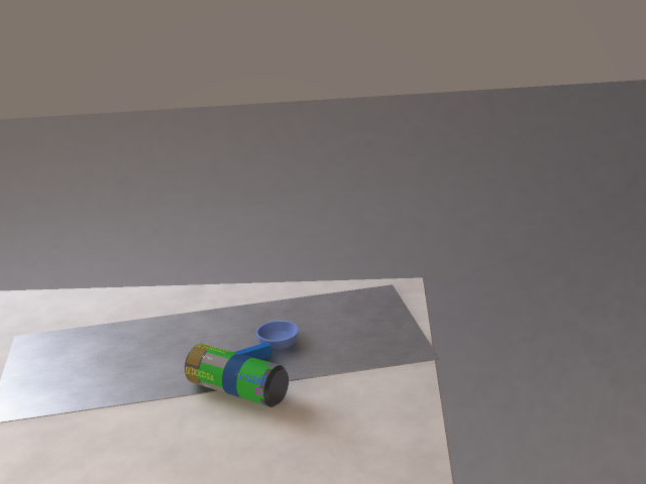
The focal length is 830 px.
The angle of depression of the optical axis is 23 degrees.
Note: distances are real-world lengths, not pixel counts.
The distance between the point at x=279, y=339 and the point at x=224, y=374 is 0.16 metres.
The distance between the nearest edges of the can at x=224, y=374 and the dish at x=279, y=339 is 0.08 metres.
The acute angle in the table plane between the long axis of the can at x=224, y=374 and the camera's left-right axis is 31 degrees.
